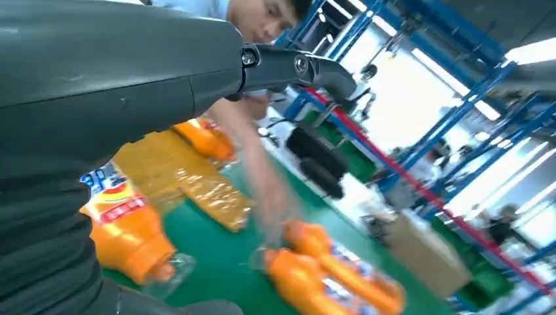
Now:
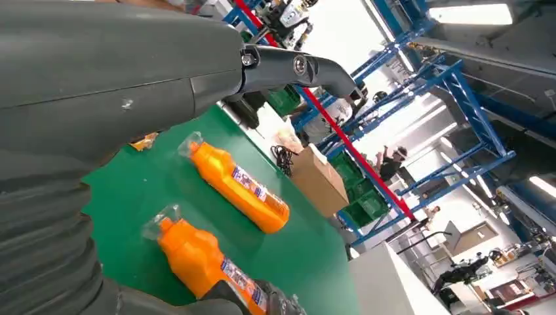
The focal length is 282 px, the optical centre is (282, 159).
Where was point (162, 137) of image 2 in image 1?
[254, 216]
